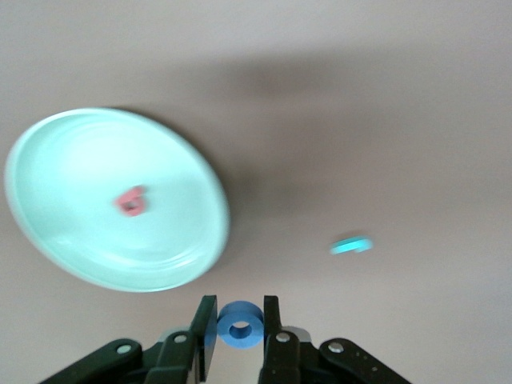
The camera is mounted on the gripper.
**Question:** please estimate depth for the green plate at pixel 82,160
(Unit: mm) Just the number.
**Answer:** 281

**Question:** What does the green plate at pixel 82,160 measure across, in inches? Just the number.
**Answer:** 7.9

